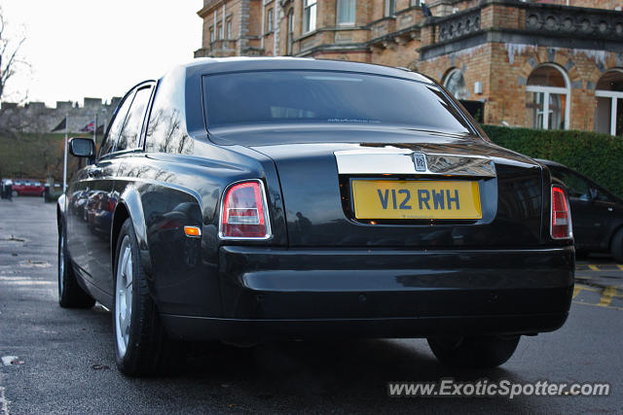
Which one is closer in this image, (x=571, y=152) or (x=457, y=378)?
(x=457, y=378)

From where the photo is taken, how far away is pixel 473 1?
1072 inches

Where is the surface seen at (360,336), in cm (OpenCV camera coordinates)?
(20, 53, 339)

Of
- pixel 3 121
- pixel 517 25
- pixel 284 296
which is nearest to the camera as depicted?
pixel 284 296

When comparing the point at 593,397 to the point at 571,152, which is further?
the point at 571,152

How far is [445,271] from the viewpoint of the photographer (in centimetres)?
339

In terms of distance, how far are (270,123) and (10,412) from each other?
1777 mm

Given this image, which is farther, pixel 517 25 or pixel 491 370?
pixel 517 25

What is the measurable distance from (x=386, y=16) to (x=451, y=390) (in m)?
28.8

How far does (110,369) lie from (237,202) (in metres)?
1.49

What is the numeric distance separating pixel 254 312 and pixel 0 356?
2.08 m

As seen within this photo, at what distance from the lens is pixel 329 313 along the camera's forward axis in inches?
129

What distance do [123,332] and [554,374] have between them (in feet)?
7.60

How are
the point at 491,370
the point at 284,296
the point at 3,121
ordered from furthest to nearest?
the point at 3,121 > the point at 491,370 > the point at 284,296

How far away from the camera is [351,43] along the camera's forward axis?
32312 mm

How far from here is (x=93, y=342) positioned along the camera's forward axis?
510 cm

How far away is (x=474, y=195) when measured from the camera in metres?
3.53

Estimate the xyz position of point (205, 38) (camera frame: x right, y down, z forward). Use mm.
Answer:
(-7594, -12178, 59500)

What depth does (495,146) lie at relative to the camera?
4.20 meters

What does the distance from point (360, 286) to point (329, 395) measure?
0.84m

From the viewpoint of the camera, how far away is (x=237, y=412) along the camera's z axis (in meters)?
3.54

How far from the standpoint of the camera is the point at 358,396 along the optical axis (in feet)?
12.8

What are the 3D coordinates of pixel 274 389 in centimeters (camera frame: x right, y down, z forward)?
(-18, 88, 400)
